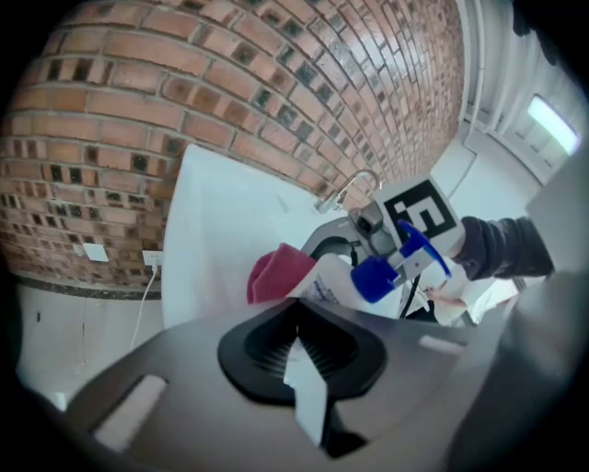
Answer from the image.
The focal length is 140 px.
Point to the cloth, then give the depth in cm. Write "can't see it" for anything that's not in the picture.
column 273, row 274, 14 cm
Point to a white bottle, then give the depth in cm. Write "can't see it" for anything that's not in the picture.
column 330, row 276, 10 cm
